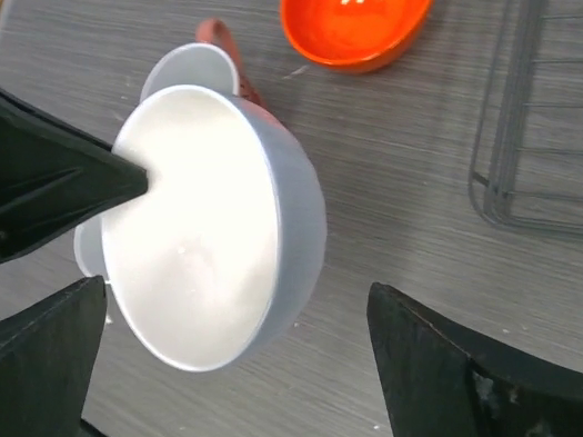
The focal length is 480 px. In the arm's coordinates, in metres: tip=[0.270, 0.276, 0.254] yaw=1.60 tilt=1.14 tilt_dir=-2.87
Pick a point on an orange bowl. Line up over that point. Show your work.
Orange bowl: pixel (352, 10)
Going straight down, the gripper lands at: (267, 297)
Gap right in the picture ≈ -0.006 m (as if seen from straight overhead; perspective puts the point's pixel right of the landing spot)
Gap up in the picture ≈ 0.230 m
Picture right, in the arm's axes = (cos(yaw), sin(yaw)) = (cos(1.60), sin(1.60)) = (-0.029, 1.000)
Picture up, in the arm's axes = (-sin(yaw), cos(yaw)) = (-1.000, -0.029)
Move = gap right * picture right + gap up * picture up = -0.006 * (-0.029, 1.000) + 0.230 * (-1.000, -0.029) = (-0.230, -0.013) m
Goal = tip + move = (0.270, 0.276) + (-0.230, -0.013) = (0.040, 0.263) m
Length of the move = sqrt((-0.230)^2 + (-0.013)^2) = 0.230 m
Already lined up (within 0.02 m)? 0.230 >= 0.02, so no
